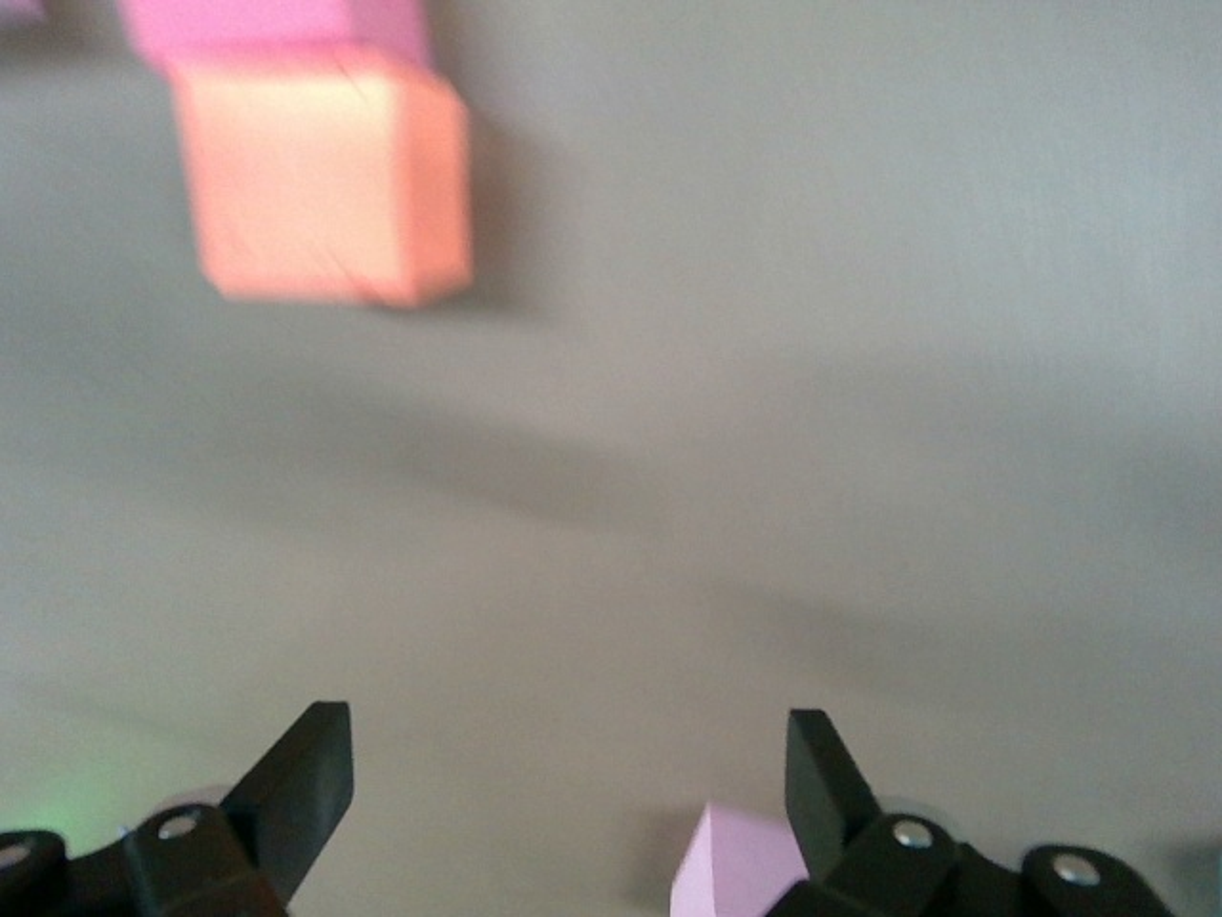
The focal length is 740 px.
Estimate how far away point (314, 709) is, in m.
0.144
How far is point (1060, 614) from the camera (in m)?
0.287
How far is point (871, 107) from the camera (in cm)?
23.4
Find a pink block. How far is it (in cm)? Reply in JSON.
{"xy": [167, 29], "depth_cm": 19.4}
